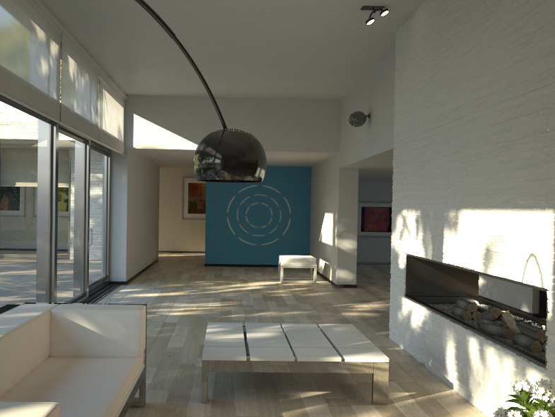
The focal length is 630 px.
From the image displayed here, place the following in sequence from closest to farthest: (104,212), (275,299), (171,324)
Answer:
1. (171,324)
2. (275,299)
3. (104,212)

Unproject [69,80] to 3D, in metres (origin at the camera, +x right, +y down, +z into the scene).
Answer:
(-2.18, -1.34, 6.54)

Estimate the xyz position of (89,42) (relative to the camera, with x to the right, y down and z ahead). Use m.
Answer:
(-2.06, -1.81, 6.84)

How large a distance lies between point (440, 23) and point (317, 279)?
23.2ft

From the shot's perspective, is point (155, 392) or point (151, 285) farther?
point (151, 285)

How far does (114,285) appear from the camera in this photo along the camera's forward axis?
33.0 ft

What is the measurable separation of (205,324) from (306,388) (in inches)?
99.6

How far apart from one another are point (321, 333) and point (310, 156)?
6.43 metres

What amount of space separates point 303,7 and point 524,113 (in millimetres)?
2657

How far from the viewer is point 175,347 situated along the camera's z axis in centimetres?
563

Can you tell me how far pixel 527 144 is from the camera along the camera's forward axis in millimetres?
3528

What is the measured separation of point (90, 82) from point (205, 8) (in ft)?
8.17

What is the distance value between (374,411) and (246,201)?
32.3 feet

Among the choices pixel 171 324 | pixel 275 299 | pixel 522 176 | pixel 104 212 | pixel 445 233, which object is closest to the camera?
pixel 522 176

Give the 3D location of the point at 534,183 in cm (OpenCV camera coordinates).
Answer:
(137, -13, 344)

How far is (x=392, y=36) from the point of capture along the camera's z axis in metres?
6.55

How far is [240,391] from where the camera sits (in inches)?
171

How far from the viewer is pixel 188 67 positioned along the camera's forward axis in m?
8.02

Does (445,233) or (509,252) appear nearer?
(509,252)

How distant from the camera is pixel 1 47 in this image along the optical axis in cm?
457

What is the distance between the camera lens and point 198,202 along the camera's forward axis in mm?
17378

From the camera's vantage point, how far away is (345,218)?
1034cm
